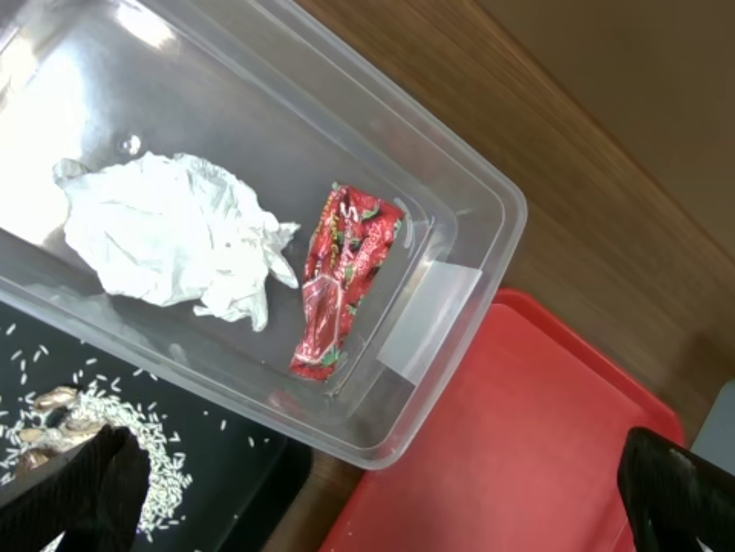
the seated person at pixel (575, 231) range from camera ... No seated person visible
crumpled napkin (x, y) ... (176, 238)
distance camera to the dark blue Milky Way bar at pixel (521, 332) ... Not in view
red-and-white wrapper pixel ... (337, 276)
